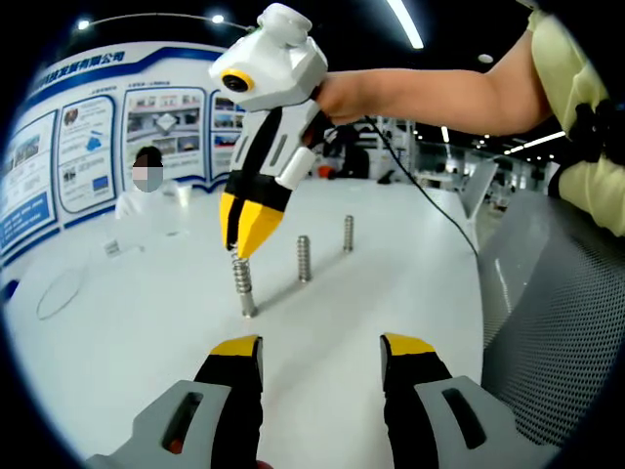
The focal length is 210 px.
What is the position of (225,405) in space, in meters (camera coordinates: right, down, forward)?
(-0.029, 0.051, 0.044)

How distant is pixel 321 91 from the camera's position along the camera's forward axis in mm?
135

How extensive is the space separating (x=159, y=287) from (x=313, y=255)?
0.795 ft

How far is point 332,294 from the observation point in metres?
0.232

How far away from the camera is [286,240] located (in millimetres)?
381

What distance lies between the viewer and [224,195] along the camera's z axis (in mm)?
166

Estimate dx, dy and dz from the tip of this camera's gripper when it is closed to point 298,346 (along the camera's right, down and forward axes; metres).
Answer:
(-0.020, 0.033, 0.045)

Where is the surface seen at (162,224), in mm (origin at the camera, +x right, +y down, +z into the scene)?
(-475, -48, 505)

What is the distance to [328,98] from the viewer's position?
0.137 metres

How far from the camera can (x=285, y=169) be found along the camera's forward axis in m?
0.136

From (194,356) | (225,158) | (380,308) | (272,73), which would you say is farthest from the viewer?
(225,158)

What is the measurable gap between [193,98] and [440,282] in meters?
2.485

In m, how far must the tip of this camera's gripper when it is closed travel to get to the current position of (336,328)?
0.070

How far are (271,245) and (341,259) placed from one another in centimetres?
12.8

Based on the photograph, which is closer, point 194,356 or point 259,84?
point 259,84

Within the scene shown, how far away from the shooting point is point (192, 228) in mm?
462

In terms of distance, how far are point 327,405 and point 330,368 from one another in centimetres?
3.3

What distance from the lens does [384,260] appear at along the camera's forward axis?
309 millimetres

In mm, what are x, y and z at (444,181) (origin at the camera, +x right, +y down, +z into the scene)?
(2308, -1061, 3138)

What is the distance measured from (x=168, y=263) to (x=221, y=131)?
224.4 cm

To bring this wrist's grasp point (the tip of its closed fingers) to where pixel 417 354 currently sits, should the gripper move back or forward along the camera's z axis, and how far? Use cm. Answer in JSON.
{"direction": "back", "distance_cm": 3.7}

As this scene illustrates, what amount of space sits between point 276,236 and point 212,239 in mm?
136

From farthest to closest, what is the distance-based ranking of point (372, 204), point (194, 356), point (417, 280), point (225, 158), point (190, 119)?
point (225, 158), point (190, 119), point (372, 204), point (417, 280), point (194, 356)

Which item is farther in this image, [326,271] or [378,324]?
[326,271]

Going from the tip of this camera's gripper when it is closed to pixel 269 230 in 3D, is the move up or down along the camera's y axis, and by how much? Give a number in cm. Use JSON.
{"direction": "up", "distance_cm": 6.6}

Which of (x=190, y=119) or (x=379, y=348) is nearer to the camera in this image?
(x=379, y=348)

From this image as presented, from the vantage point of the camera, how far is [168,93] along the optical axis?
4.140 feet
